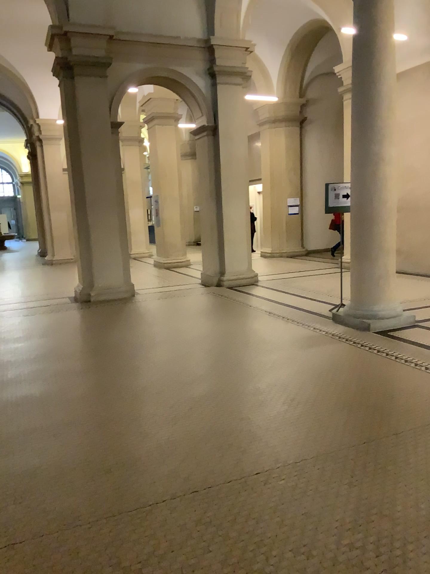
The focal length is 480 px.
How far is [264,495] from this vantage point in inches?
100

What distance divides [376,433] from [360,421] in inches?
7.3

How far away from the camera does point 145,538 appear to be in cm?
226

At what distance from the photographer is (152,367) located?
4672mm

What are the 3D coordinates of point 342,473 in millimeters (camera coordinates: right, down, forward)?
(735, 1099, 2721)

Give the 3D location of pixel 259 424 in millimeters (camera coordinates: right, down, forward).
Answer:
(326, 1019, 3391)

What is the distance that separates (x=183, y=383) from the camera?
4242 millimetres

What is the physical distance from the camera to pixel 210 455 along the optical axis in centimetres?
299

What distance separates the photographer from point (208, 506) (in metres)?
2.48

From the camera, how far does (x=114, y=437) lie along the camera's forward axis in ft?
10.8

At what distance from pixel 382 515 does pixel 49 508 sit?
172 cm

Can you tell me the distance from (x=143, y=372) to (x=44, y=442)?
1.37 m

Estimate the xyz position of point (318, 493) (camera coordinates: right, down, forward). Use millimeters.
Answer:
(557, 1137, 2547)

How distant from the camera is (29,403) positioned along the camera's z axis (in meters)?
3.95

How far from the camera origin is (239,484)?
2.66 meters
